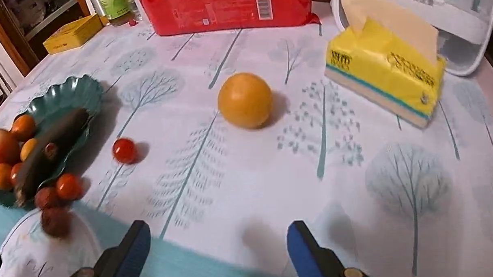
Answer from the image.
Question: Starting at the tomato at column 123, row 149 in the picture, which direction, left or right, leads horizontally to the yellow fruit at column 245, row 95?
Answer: right

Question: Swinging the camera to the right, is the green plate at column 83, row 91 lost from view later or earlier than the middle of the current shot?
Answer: earlier

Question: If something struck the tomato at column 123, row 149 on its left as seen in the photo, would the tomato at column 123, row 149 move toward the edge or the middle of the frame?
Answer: the middle

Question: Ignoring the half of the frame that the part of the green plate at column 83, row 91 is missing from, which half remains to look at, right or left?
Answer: left

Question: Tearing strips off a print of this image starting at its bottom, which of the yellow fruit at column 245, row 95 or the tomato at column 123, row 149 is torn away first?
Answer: the tomato

